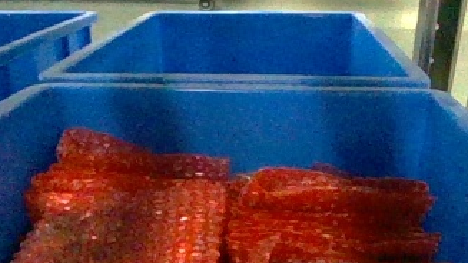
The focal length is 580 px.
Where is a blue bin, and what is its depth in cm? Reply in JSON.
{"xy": [334, 49], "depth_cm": 92.6}
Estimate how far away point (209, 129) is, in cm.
49.5
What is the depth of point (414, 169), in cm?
48.4
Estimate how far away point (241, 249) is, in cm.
37.6
